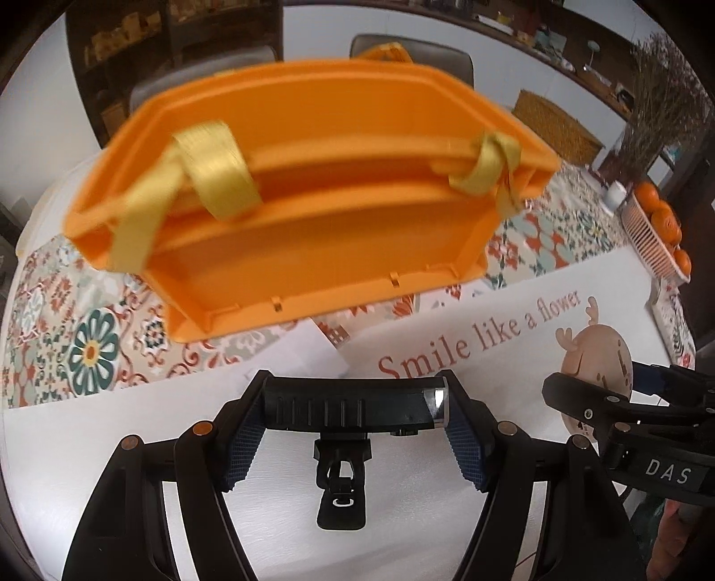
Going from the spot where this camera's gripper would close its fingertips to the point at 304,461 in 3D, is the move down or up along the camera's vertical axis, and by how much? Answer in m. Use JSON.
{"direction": "down", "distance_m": 0.076}

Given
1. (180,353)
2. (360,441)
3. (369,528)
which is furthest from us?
(180,353)

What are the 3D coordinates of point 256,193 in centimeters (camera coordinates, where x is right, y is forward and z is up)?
(-3.7, 9.4, 4.2)

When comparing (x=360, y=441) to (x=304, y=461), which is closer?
(x=360, y=441)

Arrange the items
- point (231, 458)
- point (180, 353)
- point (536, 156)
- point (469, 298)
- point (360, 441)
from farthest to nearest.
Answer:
point (469, 298)
point (180, 353)
point (536, 156)
point (360, 441)
point (231, 458)

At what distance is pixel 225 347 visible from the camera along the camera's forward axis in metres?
0.202

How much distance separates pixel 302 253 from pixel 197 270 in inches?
2.59

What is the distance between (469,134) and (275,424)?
24.8 centimetres

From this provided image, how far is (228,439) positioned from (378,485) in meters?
0.142

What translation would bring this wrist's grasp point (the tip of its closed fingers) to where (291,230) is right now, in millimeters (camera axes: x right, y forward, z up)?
(-33, 10, 74)

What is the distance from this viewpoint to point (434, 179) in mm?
125

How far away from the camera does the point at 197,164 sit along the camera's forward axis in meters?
0.078

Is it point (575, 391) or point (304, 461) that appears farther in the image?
point (304, 461)

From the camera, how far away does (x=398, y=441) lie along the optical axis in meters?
0.181

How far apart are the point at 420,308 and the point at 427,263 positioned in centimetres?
3.9

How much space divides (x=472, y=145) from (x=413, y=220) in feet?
0.210

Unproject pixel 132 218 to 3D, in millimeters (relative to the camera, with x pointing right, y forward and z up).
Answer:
(-88, 78, 34)

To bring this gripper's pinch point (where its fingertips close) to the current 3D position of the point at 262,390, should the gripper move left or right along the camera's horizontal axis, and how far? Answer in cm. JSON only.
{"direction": "left", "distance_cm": 3.4}

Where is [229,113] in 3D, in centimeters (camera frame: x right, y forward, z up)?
(-11.6, 19.0, 17.7)

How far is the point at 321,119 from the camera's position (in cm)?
22.9

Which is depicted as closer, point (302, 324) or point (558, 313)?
point (302, 324)

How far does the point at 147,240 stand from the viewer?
90mm

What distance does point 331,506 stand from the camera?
0.075 metres

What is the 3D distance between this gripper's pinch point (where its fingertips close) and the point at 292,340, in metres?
0.077

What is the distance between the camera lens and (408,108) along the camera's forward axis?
23.7 cm

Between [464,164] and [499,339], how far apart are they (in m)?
0.173

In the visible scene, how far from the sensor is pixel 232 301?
19.0 cm
